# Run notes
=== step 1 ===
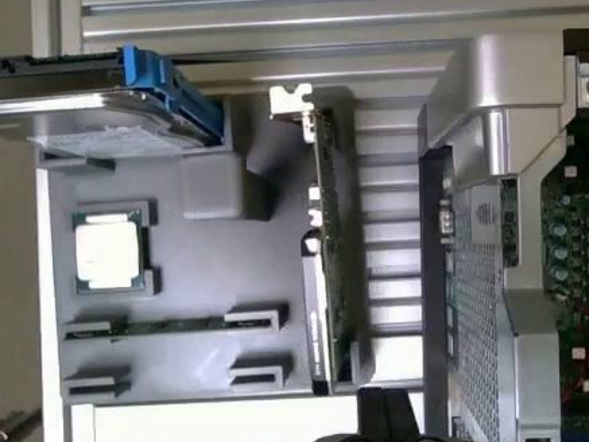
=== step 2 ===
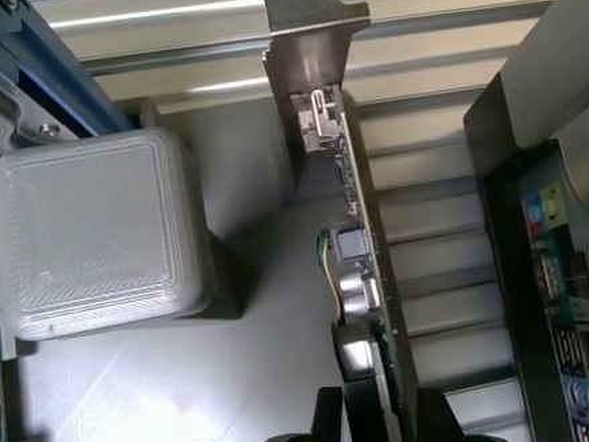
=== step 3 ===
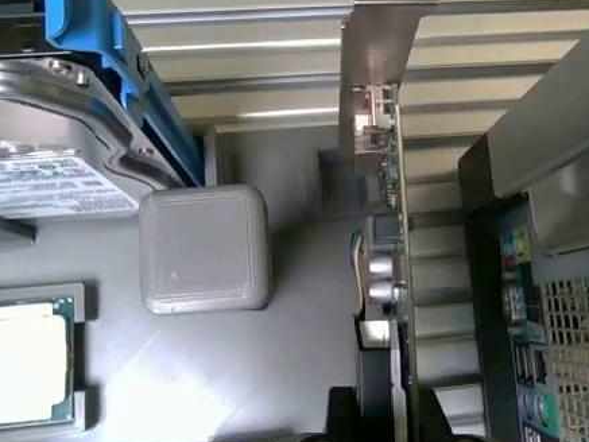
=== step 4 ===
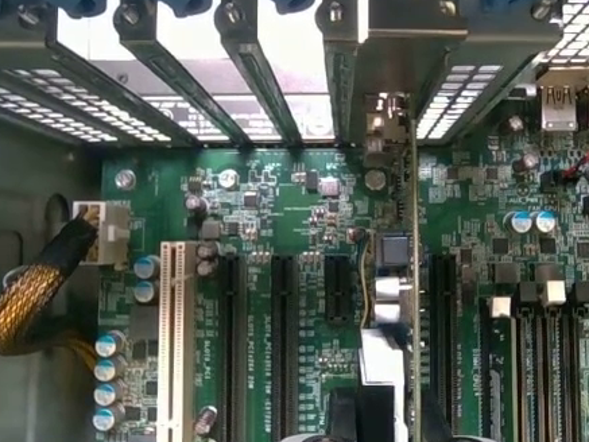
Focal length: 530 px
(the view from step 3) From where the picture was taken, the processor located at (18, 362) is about 24 cm away.
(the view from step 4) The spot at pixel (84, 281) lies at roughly 22 cm from the camera.
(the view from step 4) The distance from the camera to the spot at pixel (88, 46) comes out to 12 cm.
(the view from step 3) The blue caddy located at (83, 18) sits 12 cm from the camera.
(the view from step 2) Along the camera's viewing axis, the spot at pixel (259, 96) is 24 cm out.
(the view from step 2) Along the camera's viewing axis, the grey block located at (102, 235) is 8 cm out.
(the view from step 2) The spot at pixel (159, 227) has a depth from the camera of 8 cm.
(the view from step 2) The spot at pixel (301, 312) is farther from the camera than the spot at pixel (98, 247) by 14 cm.
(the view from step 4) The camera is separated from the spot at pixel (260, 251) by 21 cm.
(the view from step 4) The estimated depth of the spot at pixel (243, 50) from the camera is 11 cm.
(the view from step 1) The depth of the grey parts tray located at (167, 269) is 38 cm.
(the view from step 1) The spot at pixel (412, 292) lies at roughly 36 cm from the camera.
